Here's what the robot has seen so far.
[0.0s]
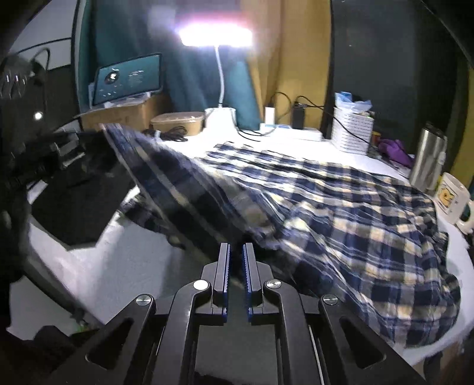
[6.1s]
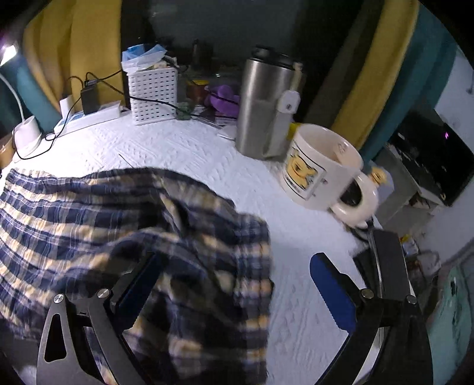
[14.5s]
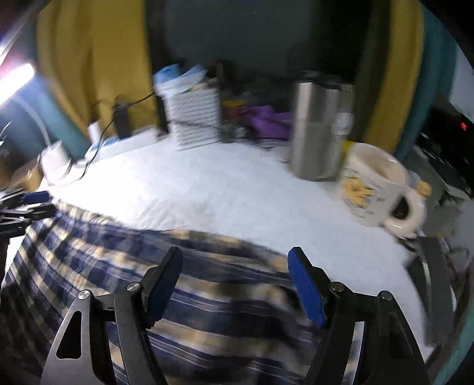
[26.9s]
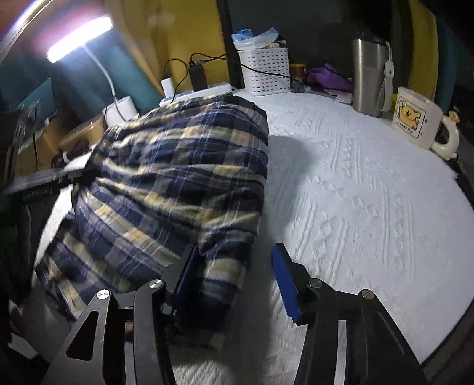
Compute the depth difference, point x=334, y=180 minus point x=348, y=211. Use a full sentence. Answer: Taking point x=348, y=211 as the reference, point x=334, y=180 is farther away by 0.026 m.
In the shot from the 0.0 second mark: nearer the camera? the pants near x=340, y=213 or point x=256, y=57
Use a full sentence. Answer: Between point x=256, y=57 and the pants near x=340, y=213, the nearer to the camera turns out to be the pants near x=340, y=213.
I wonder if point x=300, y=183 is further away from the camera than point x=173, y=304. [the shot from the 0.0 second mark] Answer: yes
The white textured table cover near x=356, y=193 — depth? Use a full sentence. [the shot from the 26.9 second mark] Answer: Along the camera's viewing axis, the white textured table cover near x=356, y=193 is 0.148 m out.
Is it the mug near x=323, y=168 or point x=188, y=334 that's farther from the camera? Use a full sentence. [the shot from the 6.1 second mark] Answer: Of the mug near x=323, y=168 and point x=188, y=334, the one with the larger depth is the mug near x=323, y=168.
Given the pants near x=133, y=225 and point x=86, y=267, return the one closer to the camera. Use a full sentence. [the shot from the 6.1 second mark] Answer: Weighing the pants near x=133, y=225 against point x=86, y=267 for camera distance, the nearer is point x=86, y=267.
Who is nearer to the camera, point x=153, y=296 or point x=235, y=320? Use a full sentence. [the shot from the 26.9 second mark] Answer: Comparing point x=153, y=296 and point x=235, y=320, the smaller distance from the camera belongs to point x=153, y=296.
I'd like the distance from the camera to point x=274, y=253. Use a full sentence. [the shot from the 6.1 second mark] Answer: Point x=274, y=253 lies at roughly 0.184 m from the camera.
